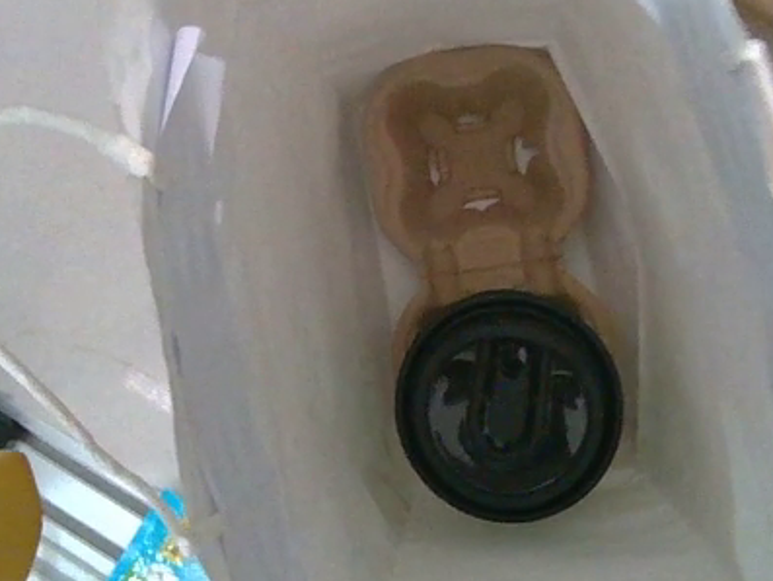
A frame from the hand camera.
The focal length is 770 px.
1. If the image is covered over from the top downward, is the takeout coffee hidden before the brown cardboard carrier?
No
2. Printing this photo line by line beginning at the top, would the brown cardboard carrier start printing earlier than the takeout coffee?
Yes
